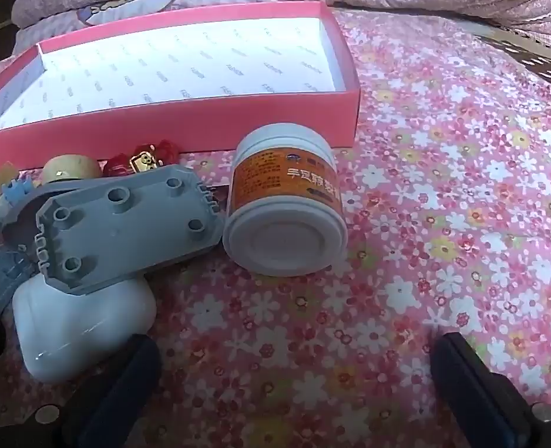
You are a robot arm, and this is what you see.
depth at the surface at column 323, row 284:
127 millimeters
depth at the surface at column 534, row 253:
126 millimeters
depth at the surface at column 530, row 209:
141 millimeters
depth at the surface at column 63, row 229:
115 millimeters
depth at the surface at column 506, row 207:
144 millimeters
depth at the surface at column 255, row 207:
109 millimeters
